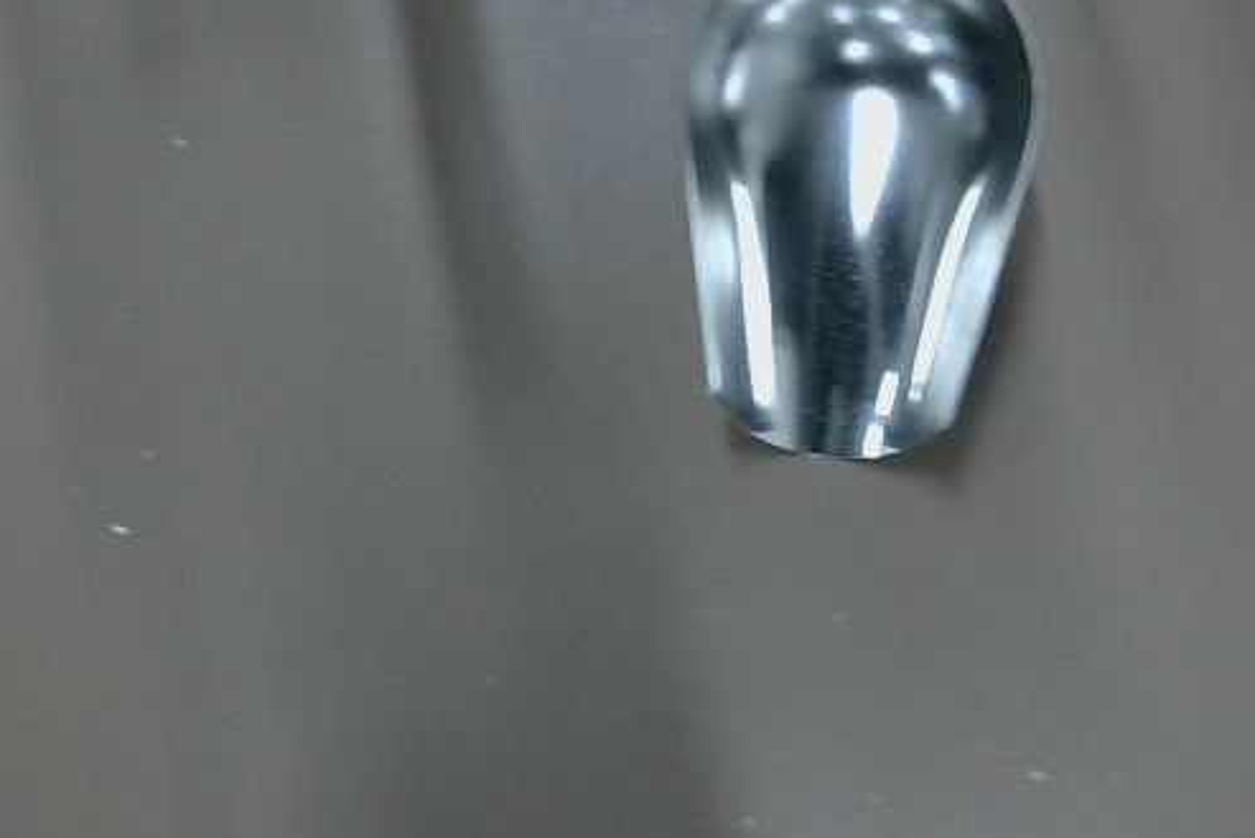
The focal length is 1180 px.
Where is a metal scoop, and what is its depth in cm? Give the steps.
Location: (864, 95)
Edge pixels: (690, 89), (1034, 99)
Apparent size = √((1034 − 690)² + (99 − 89)²) = 344 px
Actual size ≈ 9.5 cm
Depth = focal length × actual size / apparent size = 1180 × 9.5 / 344 = 32.6 cm
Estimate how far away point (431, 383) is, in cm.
35.2
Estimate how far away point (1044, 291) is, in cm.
35.1
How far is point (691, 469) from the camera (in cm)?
34.6
